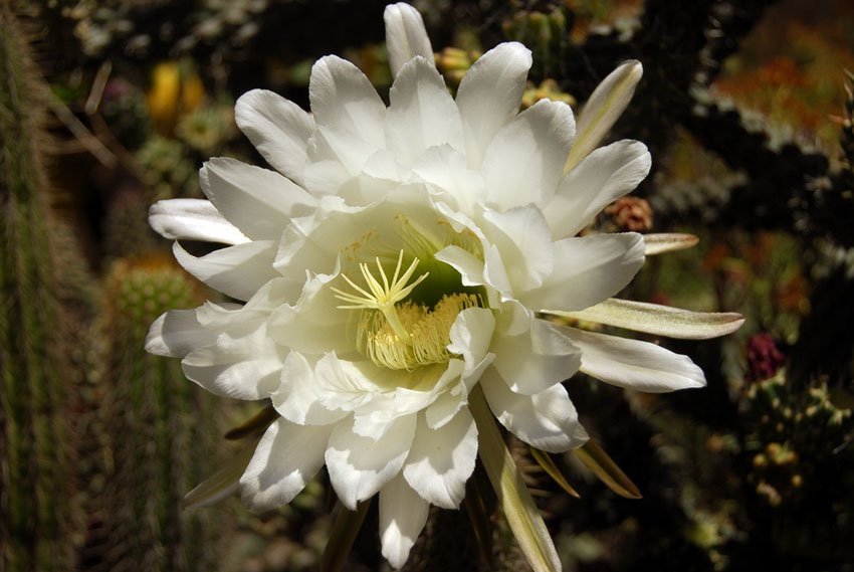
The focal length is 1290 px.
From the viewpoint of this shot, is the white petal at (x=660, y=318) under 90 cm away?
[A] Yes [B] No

[A]

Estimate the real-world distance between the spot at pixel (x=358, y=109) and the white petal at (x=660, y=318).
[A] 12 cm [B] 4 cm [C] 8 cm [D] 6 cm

[A]

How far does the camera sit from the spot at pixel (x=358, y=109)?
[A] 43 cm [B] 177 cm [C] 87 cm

[A]

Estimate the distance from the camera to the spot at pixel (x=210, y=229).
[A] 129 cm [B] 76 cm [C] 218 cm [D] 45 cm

[D]

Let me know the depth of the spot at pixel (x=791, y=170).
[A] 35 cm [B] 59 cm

[B]

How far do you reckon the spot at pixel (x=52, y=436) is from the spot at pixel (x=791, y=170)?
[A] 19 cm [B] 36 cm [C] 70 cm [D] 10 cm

[B]

